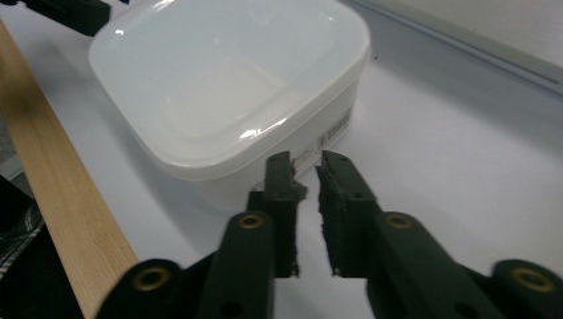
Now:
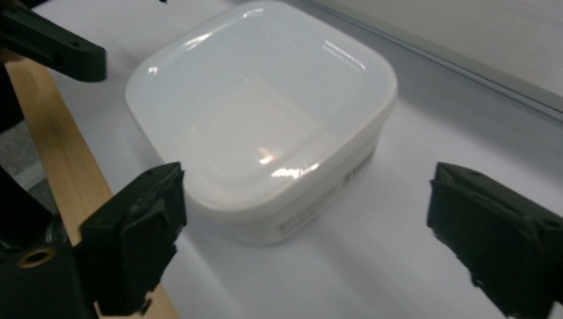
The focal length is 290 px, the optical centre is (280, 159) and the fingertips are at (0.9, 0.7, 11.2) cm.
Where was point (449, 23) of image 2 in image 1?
out of view
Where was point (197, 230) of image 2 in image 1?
[168, 194]
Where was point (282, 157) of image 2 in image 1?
[248, 114]
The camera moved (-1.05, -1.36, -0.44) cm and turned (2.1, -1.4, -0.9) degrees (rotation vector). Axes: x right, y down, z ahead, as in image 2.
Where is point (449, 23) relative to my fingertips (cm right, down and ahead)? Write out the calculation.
In image 1: out of view, so can't triangulate
Depth by eye ≈ 21.7 cm
Right of the camera ≈ 12.8 cm
Down from the camera ≈ -10.3 cm
From the fingertips = (right, down, depth) − fingertips = (12.8, -10.3, 21.7) − (0.9, 0.7, 11.2) = (11.9, -11.0, 10.5) cm
If I closed now, would that point be between the fingertips? no
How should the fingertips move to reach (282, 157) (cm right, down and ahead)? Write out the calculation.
In image 1: (248, 114)
Lens distortion: small
Without the rotation = (248, 114) rotated by (-2.1, 1.4, 0.9) degrees = (256, 124)
Disparity in y = 124 − 157 = -33 px
Pixels from centre = 124 − 159 = -35 px
Depth = (focal length × move down − pixels from centre × move ahead) ÷ disparity = (290 × (-1.36) − (-35) × (-0.44)) ÷ (-33) = (-394.4 − 15.4) ÷ (-33) = -409.8 ÷ (-33) = 12.4 cm
Right of the camera = (x − centre x) × depth ÷ focal length = (282 − 280) × 12.4 ÷ 290 = 0.1 cm
Down from the camera = (y − centre y) × depth ÷ focal length = (157 − 159) × 12.4 ÷ 290 = -0.1 cm
From the fingertips = (right, down, depth) − fingertips = (0.1, -0.1, 12.4) − (0.9, 0.7, 11.2) = (-0.8, -0.8, 1.2) cm
If I closed now, would that point be between the fingertips? maybe
